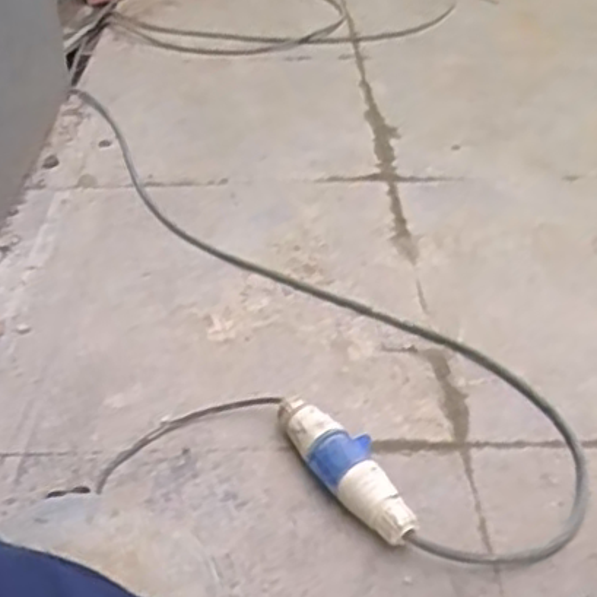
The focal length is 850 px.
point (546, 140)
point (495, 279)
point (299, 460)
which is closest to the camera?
point (299, 460)

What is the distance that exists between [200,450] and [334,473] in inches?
6.12

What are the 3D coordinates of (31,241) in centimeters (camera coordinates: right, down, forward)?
(-40.1, -8.5, 126.1)

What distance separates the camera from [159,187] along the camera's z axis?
1412 mm

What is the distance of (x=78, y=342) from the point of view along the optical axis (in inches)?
41.30

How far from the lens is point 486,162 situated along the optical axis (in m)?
1.460

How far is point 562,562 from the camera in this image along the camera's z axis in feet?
2.561

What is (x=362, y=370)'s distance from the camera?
100.5cm

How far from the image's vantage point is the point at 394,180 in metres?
1.424

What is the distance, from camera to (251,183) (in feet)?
4.631

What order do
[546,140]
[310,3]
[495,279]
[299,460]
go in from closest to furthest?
1. [299,460]
2. [495,279]
3. [546,140]
4. [310,3]

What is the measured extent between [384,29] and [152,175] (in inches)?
36.59

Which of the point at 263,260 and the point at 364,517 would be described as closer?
the point at 364,517

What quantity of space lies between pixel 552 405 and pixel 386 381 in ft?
0.607

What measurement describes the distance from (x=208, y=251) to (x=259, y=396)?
0.349m

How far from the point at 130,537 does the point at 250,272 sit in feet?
2.850

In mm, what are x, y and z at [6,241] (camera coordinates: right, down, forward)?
(-434, -84, 1248)

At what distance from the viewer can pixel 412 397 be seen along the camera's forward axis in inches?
37.87

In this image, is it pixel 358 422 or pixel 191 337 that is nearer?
pixel 358 422

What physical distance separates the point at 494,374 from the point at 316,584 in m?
0.360

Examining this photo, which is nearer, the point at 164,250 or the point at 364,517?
the point at 364,517

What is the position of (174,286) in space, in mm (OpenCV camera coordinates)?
(-169, -16, 1152)

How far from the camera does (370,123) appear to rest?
1608 mm
